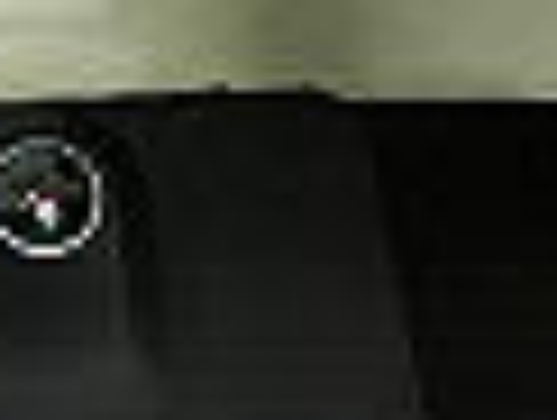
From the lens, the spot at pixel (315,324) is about 39.9 centimetres away.
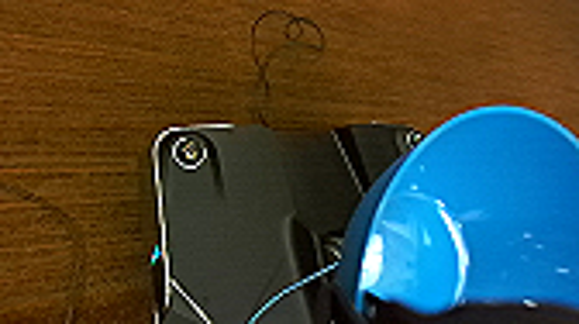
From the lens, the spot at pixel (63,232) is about 66.8 centimetres away.
